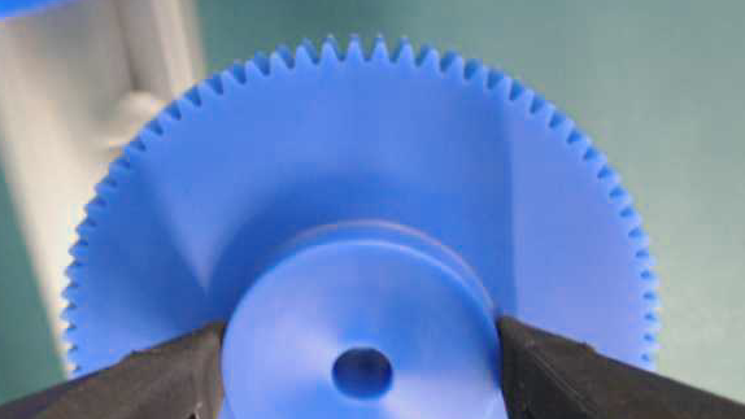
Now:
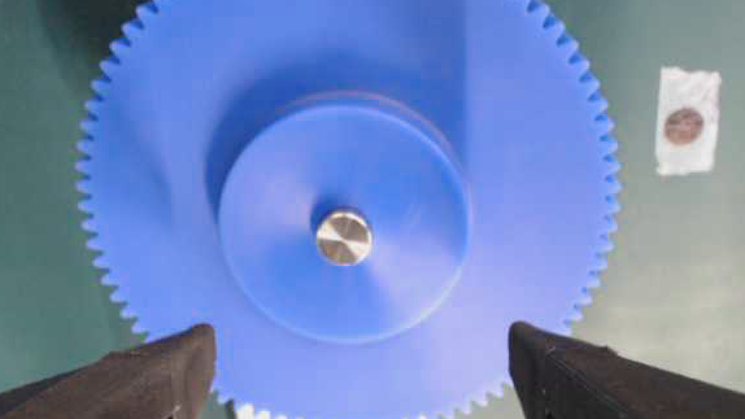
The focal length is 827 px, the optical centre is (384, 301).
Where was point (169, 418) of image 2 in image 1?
on the gripper
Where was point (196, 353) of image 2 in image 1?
on the gripper
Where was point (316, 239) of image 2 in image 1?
moved
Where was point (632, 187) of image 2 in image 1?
hidden
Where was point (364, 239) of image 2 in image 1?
moved
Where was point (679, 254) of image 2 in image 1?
hidden
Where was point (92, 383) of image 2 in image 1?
on the gripper
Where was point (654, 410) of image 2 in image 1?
on the gripper
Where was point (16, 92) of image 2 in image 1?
out of view
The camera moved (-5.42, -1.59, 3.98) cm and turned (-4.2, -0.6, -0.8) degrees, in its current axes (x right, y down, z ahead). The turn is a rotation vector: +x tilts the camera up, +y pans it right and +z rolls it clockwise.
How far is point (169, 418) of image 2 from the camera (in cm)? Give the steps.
Same point in image 1: it moves with the camera, so can't triangulate
Estimated depth ≈ 14.2 cm
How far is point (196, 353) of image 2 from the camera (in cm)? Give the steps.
Same point in image 1: it moves with the camera, so can't triangulate
Estimated depth ≈ 15.3 cm
